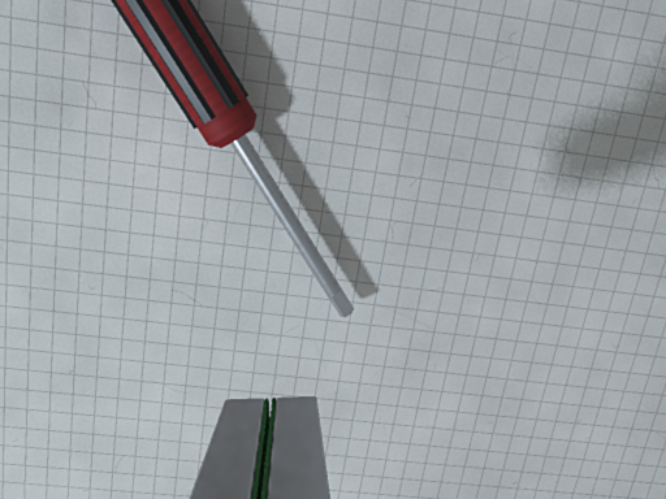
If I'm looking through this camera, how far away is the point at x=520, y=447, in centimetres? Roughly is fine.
27
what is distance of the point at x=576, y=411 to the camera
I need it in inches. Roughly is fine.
11
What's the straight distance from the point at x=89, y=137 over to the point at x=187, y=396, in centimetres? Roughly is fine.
11
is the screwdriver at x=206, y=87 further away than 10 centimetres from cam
Yes.
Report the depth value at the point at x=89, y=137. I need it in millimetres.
216
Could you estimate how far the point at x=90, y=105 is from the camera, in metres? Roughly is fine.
0.21
